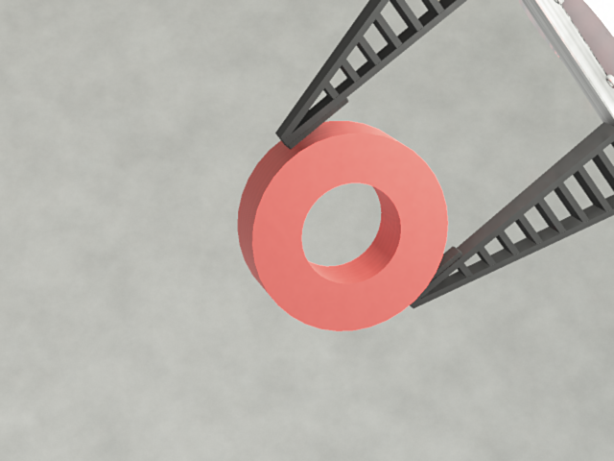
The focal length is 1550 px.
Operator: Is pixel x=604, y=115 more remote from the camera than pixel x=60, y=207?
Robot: No
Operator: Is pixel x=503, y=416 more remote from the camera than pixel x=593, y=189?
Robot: Yes
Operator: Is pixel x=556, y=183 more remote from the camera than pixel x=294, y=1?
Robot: No
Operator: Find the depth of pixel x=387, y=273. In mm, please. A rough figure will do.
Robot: 481 mm
